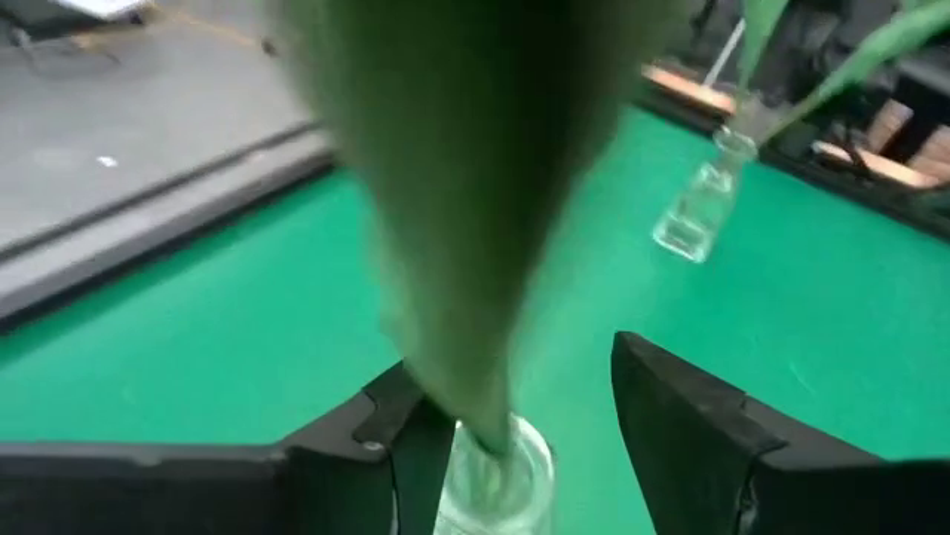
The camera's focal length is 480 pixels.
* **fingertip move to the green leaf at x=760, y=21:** 0.17 m to the right, then 0.10 m up, then 0.25 m forward
